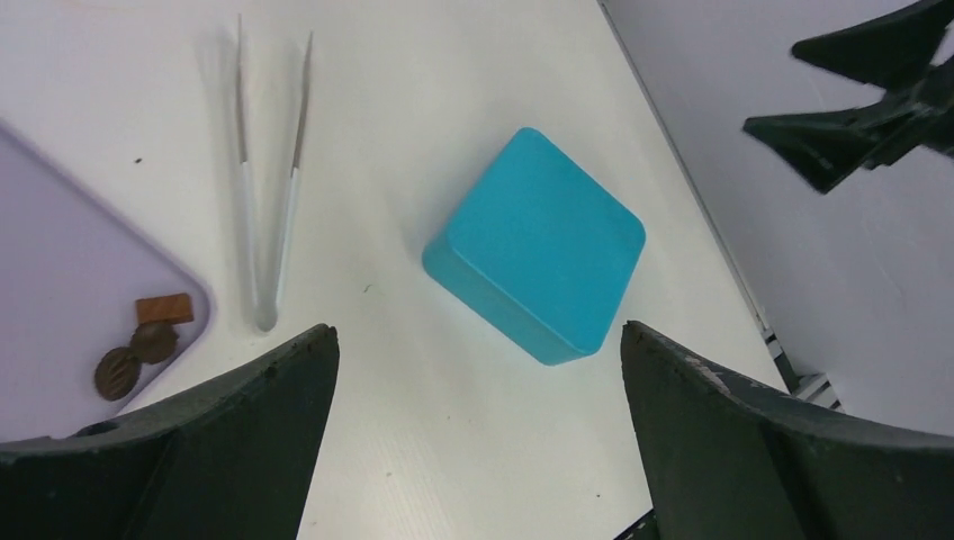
How much does the wrist need to advance for the fingertips to be even with the teal box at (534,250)?
a: 119 mm
b: 431 mm
c: 226 mm
d: 63 mm
c

How far laterally do the gripper fingers have to travel to be aligned with the teal box?
a: 51 mm right
b: 51 mm left
a

how far do I still have to push forward to be even with the lilac tray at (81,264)
a: 72 mm
b: 36 mm
c: 293 mm
d: 145 mm
d

